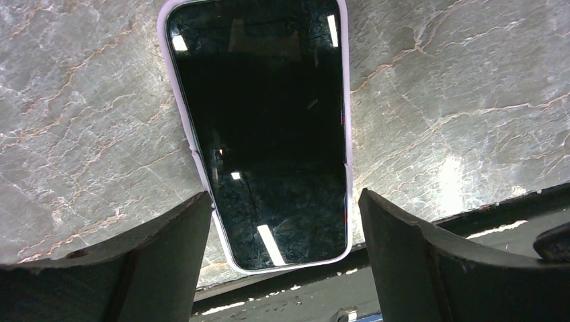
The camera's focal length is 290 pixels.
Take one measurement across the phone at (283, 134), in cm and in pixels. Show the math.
Physical size: about 7.6 cm
Endpoints: (187, 137), (350, 132)
Size in pixels = sqrt((350 - 187)^2 + (137 - 132)^2) = 163 px
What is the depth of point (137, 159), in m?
0.147
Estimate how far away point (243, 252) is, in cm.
16.9
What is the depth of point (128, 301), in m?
0.072
